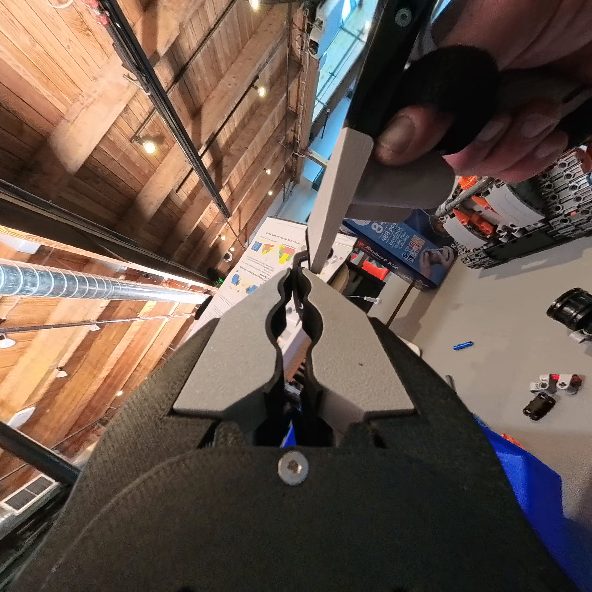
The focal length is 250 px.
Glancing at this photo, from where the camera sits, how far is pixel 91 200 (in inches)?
111.09

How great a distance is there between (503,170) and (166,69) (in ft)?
12.66

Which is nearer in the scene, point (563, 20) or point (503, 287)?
point (563, 20)

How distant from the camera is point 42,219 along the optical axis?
180.7 centimetres

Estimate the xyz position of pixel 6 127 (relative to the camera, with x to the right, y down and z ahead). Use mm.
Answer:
(-2171, -1268, 1865)

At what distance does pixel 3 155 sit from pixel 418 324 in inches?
123.54

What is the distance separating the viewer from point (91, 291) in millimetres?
2454

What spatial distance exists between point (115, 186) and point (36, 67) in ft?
4.09

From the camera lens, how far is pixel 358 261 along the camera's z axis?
201.6 cm

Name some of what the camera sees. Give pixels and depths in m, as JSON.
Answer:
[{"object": "tracked brick vehicle", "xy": [528, 211], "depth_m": 0.250}]

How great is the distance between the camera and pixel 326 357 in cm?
7.8

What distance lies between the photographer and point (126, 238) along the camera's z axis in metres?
3.22

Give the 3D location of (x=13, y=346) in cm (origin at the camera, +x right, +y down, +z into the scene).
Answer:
(-339.9, 60.7, 299.1)

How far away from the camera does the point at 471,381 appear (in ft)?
0.90

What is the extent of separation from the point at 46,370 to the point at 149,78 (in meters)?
3.60

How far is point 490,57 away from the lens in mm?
91

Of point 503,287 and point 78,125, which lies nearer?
point 503,287
